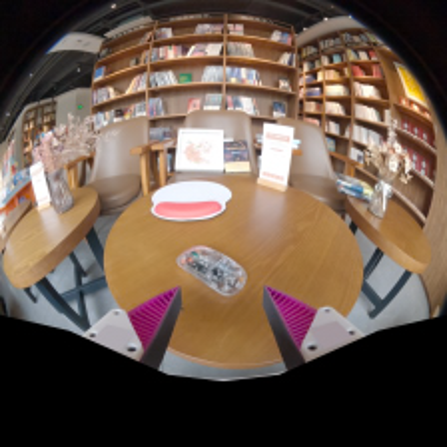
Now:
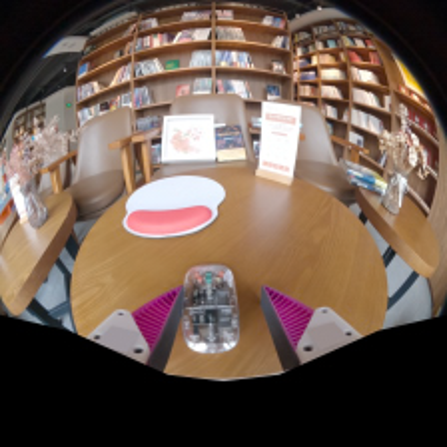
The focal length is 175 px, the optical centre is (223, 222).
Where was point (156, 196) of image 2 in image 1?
[176, 194]
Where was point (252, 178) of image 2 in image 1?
[254, 185]
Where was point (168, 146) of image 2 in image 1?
[182, 156]
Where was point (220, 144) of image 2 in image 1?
[228, 157]
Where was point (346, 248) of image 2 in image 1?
[325, 236]
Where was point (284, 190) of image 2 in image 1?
[279, 195]
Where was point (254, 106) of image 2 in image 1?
[259, 123]
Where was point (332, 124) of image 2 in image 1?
[334, 140]
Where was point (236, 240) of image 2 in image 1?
[239, 225]
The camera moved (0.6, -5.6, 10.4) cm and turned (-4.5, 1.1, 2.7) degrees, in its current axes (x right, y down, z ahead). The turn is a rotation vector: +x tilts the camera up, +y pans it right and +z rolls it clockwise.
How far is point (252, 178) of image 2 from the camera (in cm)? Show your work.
Same point in image 1: (254, 185)
Lens distortion: small
Corrected for the turn = (254, 185) rotated by (4.5, -1.1, -2.7) degrees = (249, 169)
Parallax in y = 169 - 178 = -9 px, too small to triangulate
Estimated depth ≈ 47.9 cm
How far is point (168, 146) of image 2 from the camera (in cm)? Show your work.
Same point in image 1: (182, 156)
Lens distortion: too large to triangulate
Estimated depth ≈ 86.9 cm
